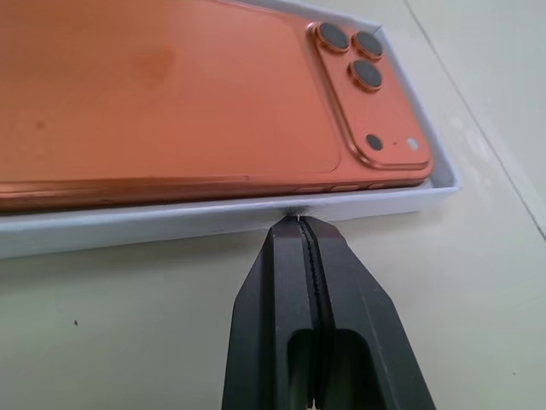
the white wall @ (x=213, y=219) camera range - 92 mm
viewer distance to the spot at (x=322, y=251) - 74 mm
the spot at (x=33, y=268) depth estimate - 86 mm
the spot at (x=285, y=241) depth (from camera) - 78 mm
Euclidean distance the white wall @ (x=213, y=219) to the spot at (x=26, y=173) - 44 mm
